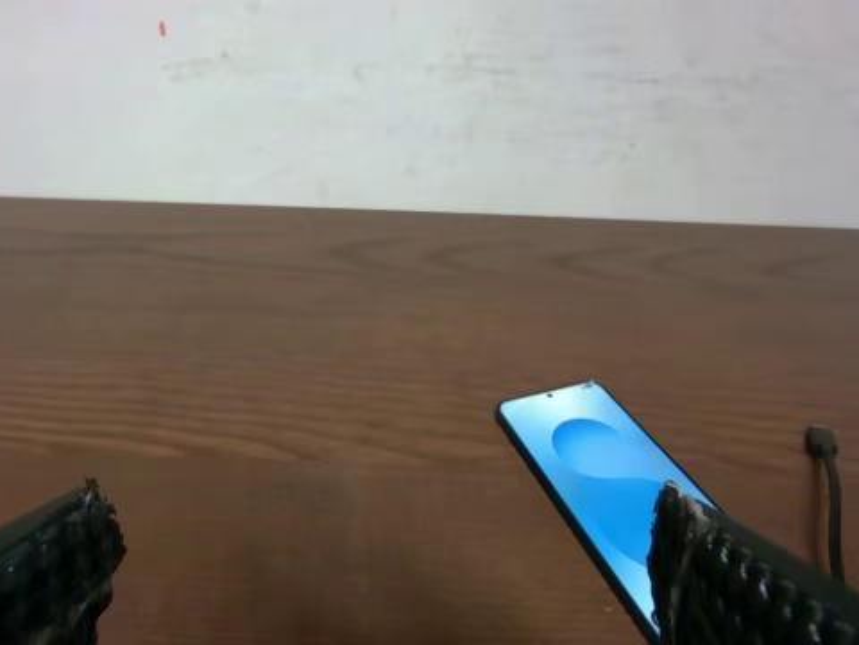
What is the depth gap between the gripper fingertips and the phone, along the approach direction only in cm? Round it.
Close to 18 cm.

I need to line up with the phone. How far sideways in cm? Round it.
Should be 12 cm to the right.

